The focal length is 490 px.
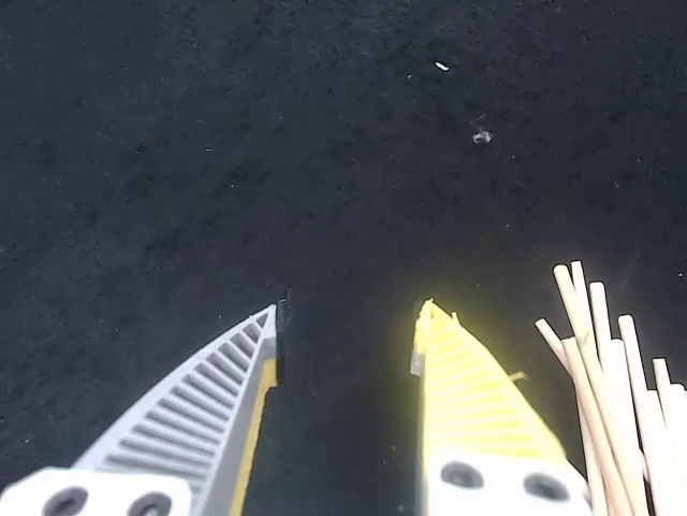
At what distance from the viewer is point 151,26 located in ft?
0.703

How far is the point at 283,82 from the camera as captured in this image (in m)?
0.216

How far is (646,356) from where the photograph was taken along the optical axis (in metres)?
0.215

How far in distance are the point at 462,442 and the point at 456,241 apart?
137 mm

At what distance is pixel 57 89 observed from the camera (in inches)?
8.14

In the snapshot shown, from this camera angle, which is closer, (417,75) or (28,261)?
(28,261)

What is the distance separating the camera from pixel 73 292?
0.195 m

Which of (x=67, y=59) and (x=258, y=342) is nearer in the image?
(x=258, y=342)

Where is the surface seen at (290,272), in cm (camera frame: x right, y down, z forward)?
(-1.7, 0.9, 20.4)

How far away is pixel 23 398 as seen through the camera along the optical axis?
18.7 cm

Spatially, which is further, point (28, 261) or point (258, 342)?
point (28, 261)

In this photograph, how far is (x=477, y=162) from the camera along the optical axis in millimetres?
221

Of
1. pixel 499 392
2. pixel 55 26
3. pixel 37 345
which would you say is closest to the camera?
pixel 499 392

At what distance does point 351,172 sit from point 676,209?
15.4 centimetres

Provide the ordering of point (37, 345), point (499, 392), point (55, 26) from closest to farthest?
point (499, 392) → point (37, 345) → point (55, 26)

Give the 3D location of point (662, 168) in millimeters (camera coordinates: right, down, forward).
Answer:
(156, -39, 230)

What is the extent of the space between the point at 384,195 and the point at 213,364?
0.428ft

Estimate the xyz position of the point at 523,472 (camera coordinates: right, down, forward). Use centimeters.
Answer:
(3.0, 3.4, 7.5)

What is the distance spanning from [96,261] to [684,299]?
0.256 metres

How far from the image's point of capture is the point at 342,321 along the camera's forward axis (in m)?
0.203

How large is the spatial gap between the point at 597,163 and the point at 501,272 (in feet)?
0.232

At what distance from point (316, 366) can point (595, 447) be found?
0.119 metres

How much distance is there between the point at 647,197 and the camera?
0.746ft
